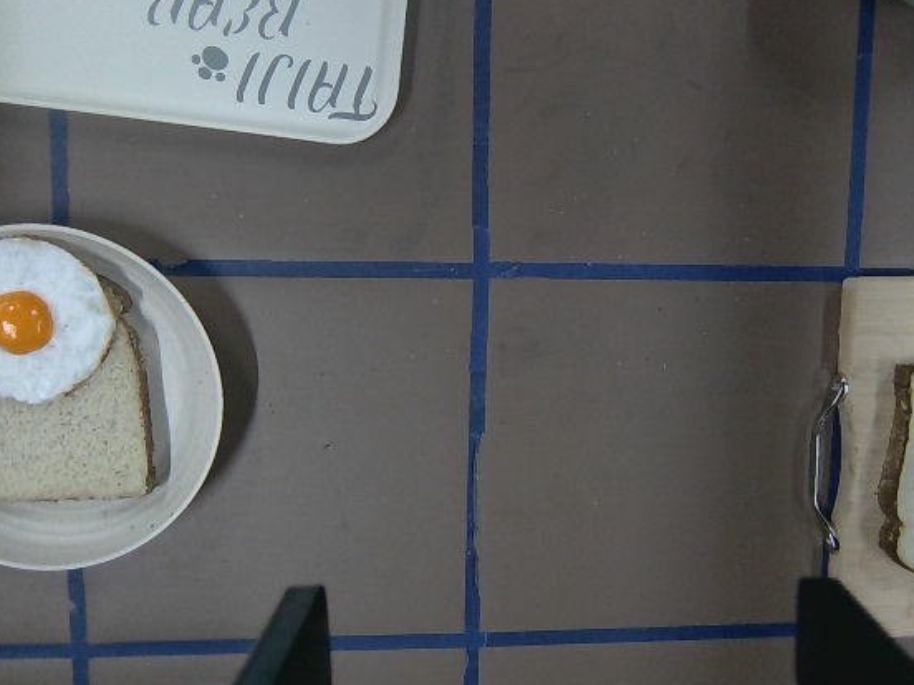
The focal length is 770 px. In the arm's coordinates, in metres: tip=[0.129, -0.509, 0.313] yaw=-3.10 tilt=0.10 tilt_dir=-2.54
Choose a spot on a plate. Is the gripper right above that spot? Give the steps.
Plate: at (60, 535)
Going straight down, the gripper lands at: (477, 386)
Offset right in the image ~ -0.250 m
Offset up in the image ~ -0.080 m
Image right, in the arm's axes = (cos(yaw), sin(yaw)) = (cos(-3.10), sin(-3.10)) = (-0.999, -0.042)
Image up, in the arm's axes = (-sin(yaw), cos(yaw)) = (0.042, -0.999)
Move = offset right * image right + offset up * image up = -0.250 * (-0.999, -0.042) + (-0.080) * (0.042, -0.999) = (0.246, 0.090) m
New position = tip + move = (0.129, -0.509) + (0.246, 0.090) = (0.375, -0.419) m
Distance to move = sqrt(0.246**2 + 0.090**2) = 0.262 m
Lined up (within 0.02 m)? 0.262 >= 0.02, so no
